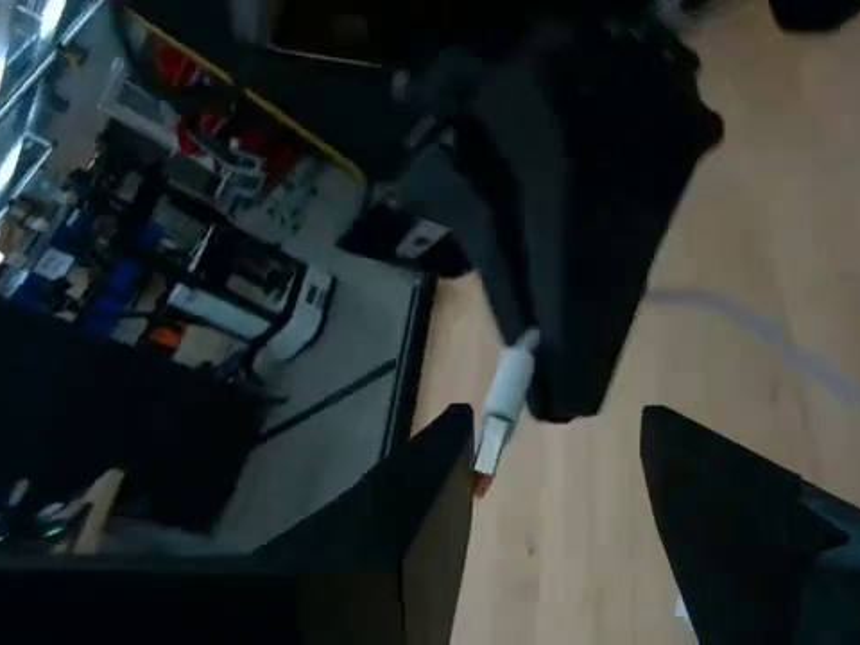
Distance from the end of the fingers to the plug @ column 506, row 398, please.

1.2 cm

